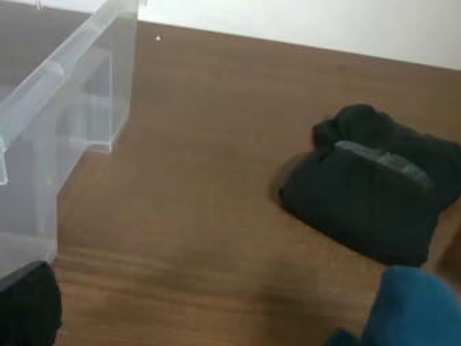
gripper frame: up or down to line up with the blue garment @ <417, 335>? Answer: down
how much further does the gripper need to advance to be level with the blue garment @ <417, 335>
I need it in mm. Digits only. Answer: 40
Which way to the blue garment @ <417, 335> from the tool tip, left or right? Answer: right
